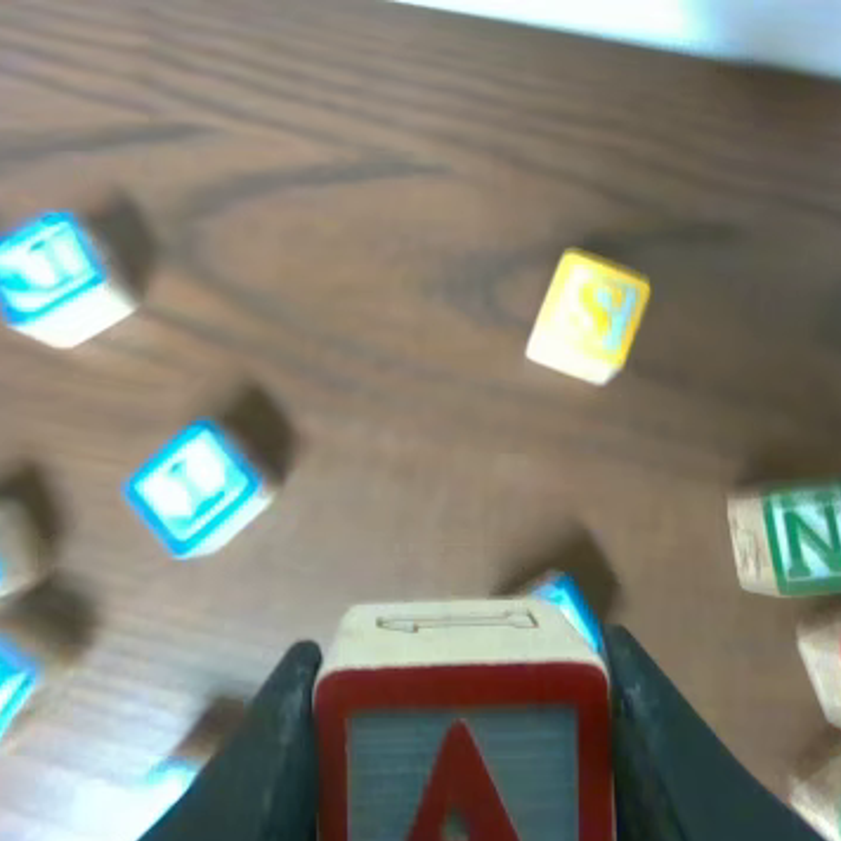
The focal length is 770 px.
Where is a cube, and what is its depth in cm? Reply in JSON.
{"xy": [55, 284], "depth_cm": 24.6}
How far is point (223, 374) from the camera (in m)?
0.272
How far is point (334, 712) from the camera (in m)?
0.075
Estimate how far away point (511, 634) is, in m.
0.086
